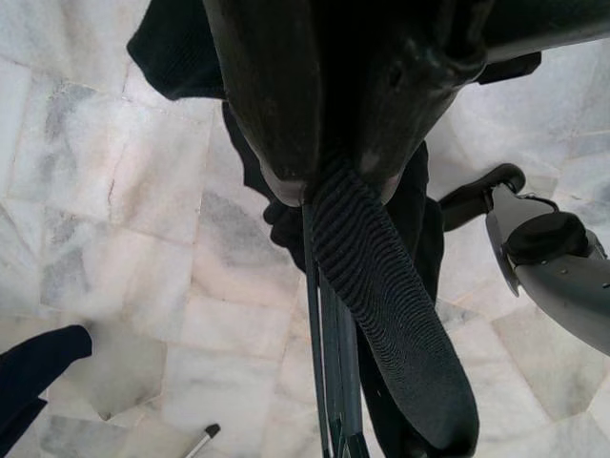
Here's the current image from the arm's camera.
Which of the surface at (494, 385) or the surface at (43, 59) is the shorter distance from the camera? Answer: The surface at (43, 59).
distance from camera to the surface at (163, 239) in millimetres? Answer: Roughly 865 millimetres.
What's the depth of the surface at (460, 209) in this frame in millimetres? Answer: About 742 millimetres.
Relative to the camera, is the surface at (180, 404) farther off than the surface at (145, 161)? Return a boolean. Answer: True
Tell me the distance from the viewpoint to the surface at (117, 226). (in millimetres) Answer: Somewhere near 866 millimetres.
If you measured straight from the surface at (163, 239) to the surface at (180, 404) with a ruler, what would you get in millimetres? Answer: Best guess: 469 millimetres.
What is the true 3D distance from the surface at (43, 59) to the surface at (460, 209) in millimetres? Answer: Just about 889 millimetres.
